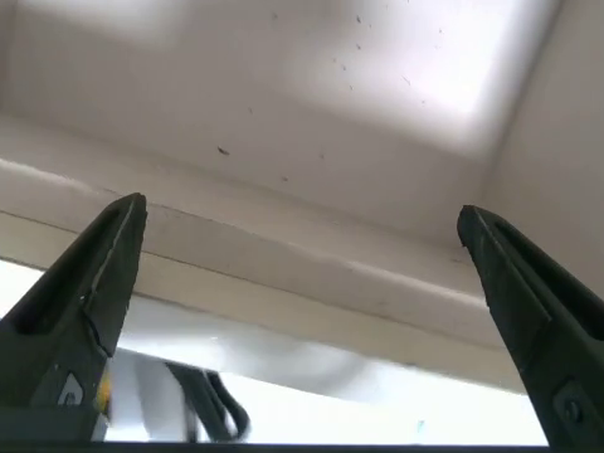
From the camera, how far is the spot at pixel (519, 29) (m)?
around 0.278 metres

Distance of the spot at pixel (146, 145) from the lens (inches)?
around 10.4 inches

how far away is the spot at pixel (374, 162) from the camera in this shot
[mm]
around 291 millimetres

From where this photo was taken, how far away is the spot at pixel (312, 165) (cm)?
around 28.3 centimetres

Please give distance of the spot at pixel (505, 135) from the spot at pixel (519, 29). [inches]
around 2.7 inches

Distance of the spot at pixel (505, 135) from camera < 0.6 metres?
yes

